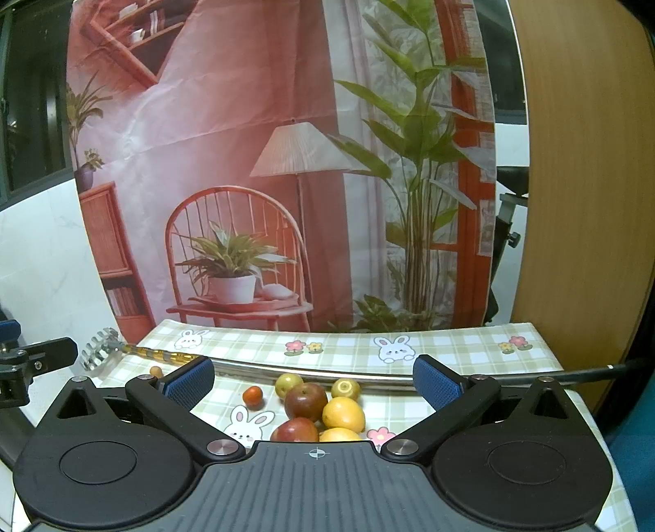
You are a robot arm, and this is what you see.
The distance from the camera to the spot at (175, 332) is 28.3 inches.
The distance from the camera to the spot at (526, 382) is 15.7 inches.
The distance from the camera to the spot at (277, 199) is 28.7 inches.
The distance from the camera to the spot at (220, 229) is 30.6 inches.
The distance from the camera to the spot at (80, 282) is 45.0 inches.
The distance from the camera to the spot at (313, 427) is 14.6 inches.
